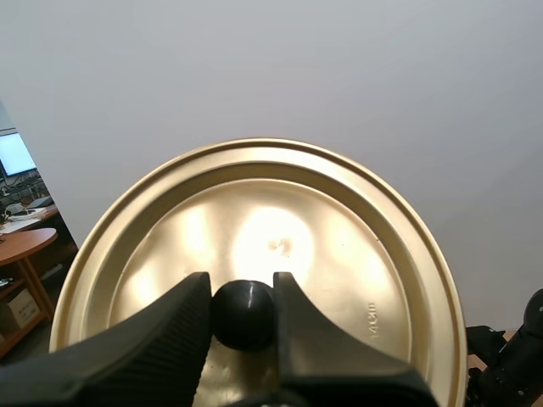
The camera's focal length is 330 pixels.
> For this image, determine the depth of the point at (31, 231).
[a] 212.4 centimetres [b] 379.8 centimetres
[a]
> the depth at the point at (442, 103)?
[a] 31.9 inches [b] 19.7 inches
[b]
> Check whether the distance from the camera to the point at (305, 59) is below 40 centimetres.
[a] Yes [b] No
[b]
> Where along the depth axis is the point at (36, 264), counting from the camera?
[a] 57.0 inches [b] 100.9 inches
[b]
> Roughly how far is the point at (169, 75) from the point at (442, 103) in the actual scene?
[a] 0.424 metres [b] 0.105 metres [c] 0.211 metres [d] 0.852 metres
[a]
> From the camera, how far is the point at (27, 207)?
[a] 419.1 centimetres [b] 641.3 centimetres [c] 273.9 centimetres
[c]
